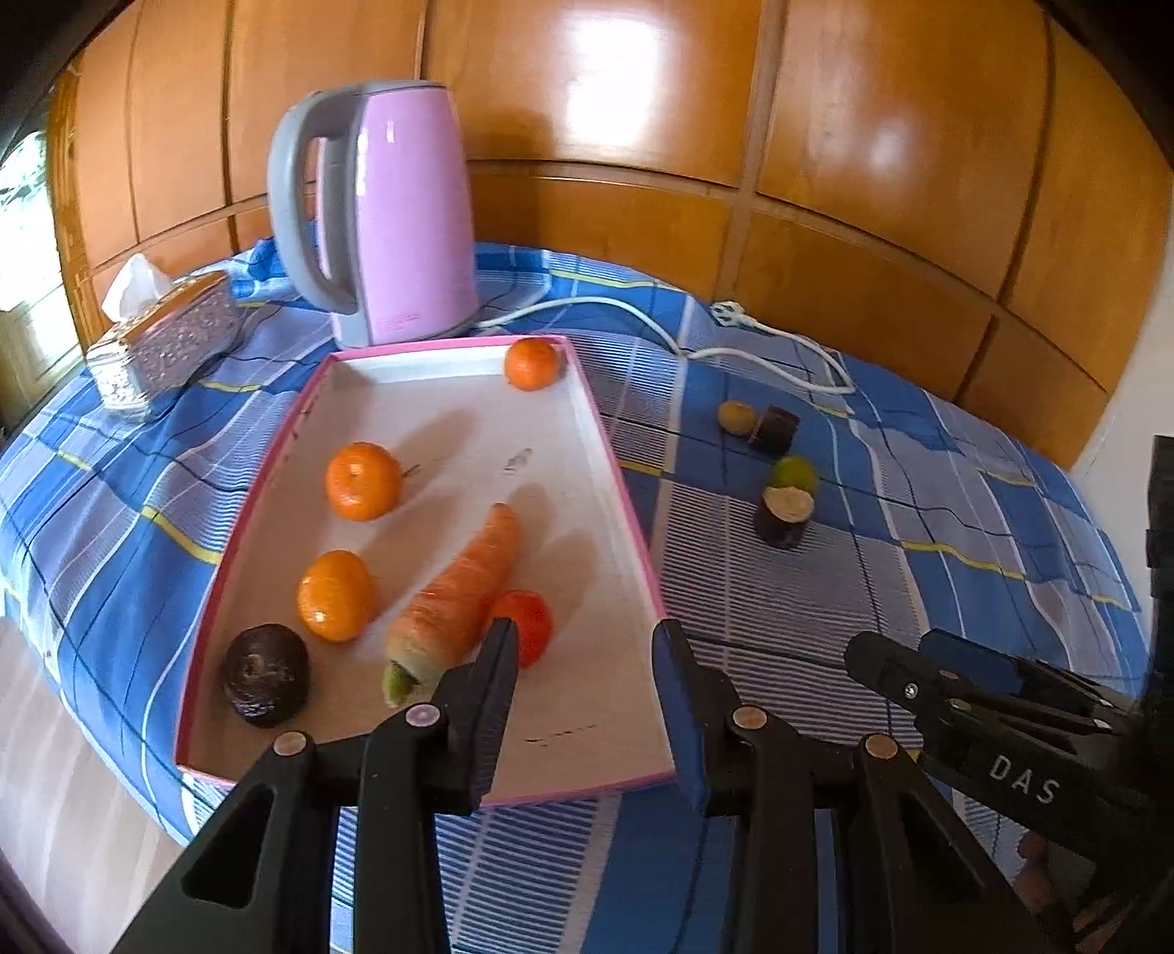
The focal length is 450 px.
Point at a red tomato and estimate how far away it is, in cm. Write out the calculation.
Location: (523, 607)
Opposite edges: (504, 592), (544, 651)
Size in pixels = √((544 - 504)² + (651 - 592)²) = 71 px
Real size ≈ 2.7 cm
Depth = focal length × real size / size in pixels = 450 × 2.7 / 71 = 17.1 cm
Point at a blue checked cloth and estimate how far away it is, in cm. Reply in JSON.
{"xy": [939, 521], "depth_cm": 27.6}
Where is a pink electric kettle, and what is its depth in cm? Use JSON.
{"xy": [393, 263], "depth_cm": 28.8}
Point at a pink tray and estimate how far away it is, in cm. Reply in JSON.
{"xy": [478, 442], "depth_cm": 26.7}
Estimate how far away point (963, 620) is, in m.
0.208
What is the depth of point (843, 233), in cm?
37.7
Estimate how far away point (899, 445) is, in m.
0.341
